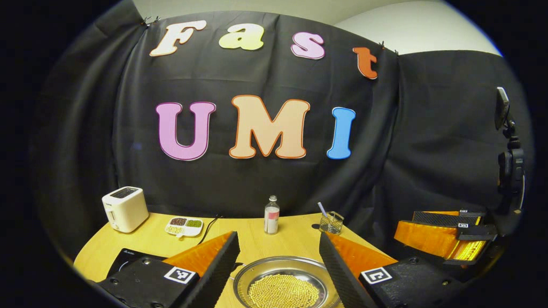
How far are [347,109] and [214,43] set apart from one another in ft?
2.449

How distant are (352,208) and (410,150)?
494mm

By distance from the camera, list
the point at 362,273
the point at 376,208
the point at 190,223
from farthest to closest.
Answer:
the point at 376,208
the point at 190,223
the point at 362,273

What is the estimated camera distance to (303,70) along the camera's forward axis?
68.8 centimetres

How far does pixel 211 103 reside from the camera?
66.4 centimetres

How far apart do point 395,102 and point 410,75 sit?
9.05 inches

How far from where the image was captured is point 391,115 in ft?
2.456

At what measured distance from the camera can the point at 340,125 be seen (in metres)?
0.753

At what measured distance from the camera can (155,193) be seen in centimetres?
70.2

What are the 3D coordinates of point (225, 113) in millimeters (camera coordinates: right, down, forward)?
(-202, -195, 679)

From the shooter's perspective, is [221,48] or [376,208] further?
[376,208]

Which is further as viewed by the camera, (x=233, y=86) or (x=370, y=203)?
(x=370, y=203)

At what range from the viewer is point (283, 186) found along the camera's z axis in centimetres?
76.8

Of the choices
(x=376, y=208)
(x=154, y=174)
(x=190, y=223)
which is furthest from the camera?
(x=376, y=208)

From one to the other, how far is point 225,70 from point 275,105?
29.3 centimetres

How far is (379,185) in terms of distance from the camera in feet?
2.726

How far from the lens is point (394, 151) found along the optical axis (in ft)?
2.450

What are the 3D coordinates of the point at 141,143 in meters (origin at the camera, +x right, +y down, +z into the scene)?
(-0.653, -0.064, 0.659)

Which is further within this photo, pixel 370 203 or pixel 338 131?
pixel 370 203

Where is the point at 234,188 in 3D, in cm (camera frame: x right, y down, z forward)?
(-17.9, 17.5, 74.1)

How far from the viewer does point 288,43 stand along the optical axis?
66.1 centimetres

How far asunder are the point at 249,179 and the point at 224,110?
356 mm

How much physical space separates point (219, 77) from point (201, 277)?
0.770 m
